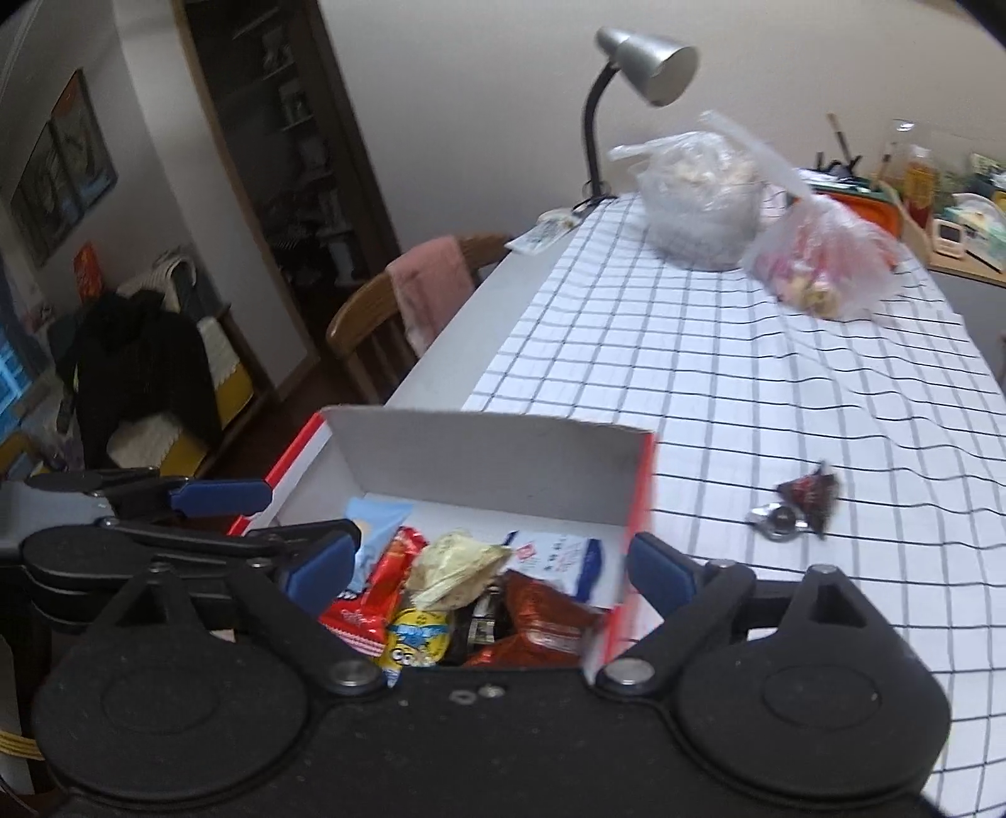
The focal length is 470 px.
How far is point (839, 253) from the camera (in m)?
0.436
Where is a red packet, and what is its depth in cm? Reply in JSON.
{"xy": [371, 597], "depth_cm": 30.3}
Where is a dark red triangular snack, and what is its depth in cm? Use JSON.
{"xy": [811, 494], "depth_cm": 29.8}
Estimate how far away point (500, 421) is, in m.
0.328
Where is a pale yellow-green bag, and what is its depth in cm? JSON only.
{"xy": [455, 563], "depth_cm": 28.9}
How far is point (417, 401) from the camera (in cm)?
55.4
